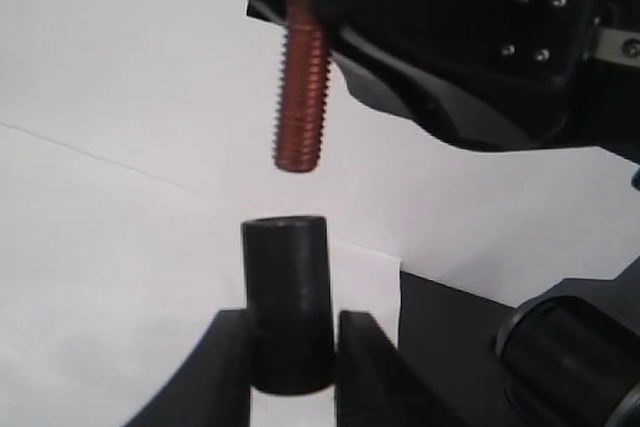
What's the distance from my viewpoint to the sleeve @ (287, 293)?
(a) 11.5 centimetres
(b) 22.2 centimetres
a
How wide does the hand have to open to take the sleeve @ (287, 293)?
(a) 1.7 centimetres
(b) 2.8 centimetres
a
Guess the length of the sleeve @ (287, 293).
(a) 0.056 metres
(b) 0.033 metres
b
